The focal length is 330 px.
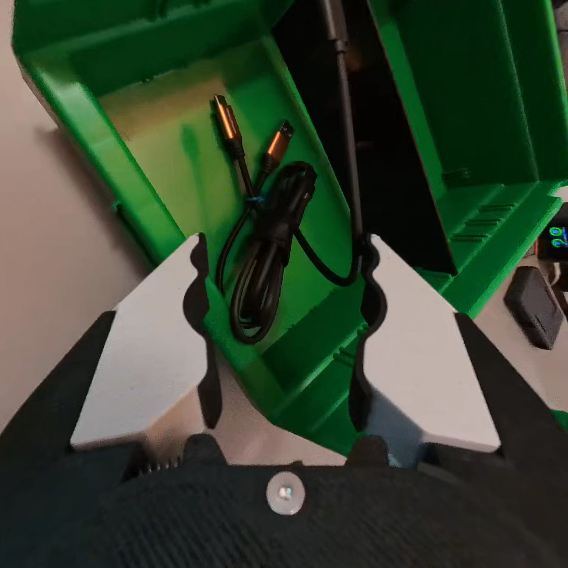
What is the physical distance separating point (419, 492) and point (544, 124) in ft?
1.014

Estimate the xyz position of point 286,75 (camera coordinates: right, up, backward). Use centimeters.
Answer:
(0.2, 14.7, -22.4)

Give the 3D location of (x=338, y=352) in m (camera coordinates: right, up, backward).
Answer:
(0.034, -0.042, -0.208)

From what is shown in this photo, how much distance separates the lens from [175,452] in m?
0.070

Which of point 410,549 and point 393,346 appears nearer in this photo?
point 410,549

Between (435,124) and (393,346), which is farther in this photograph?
(435,124)

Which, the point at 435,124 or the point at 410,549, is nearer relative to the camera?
the point at 410,549

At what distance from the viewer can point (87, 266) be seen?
0.178 m

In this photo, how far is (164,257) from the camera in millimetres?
149

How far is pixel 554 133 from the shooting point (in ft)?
0.808

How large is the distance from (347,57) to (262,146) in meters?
0.074

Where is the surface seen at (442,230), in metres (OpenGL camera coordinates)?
(0.101, 0.034, -0.207)

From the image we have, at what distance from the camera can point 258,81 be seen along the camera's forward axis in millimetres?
213

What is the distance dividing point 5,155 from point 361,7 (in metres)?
0.189

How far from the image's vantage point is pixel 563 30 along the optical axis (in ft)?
6.119

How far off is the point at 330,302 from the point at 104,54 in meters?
0.199

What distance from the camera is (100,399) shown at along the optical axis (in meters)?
0.069

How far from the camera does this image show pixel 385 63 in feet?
0.550

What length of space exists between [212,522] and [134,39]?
176 millimetres

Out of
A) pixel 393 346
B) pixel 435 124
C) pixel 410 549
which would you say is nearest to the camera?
pixel 410 549

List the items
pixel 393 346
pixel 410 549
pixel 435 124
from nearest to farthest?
1. pixel 410 549
2. pixel 393 346
3. pixel 435 124

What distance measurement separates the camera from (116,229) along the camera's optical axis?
0.184m

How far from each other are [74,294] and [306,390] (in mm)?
138
